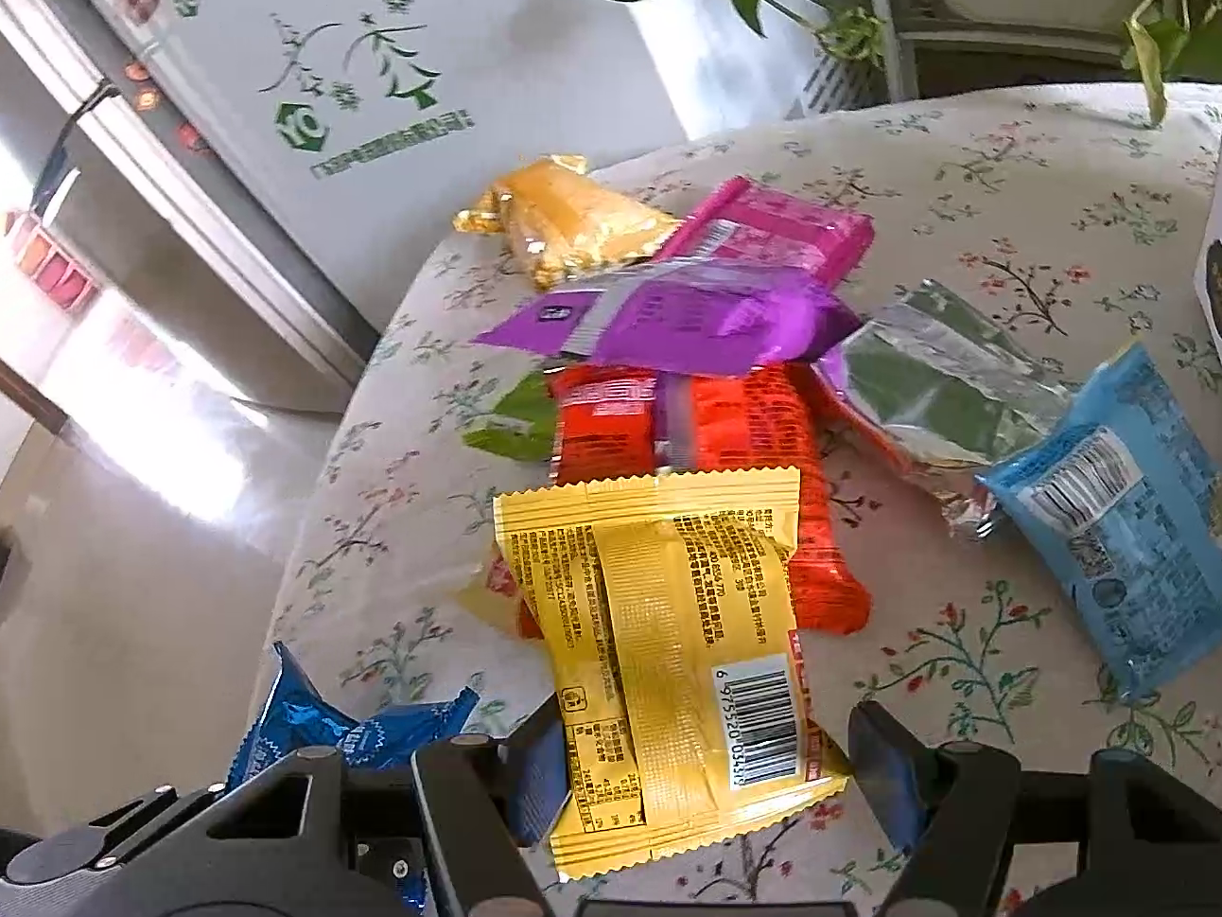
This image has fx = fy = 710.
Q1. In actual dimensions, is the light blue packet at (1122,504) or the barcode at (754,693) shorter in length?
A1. barcode

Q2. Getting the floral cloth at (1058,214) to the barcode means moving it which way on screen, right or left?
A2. left

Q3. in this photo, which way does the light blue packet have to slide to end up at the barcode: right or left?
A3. left

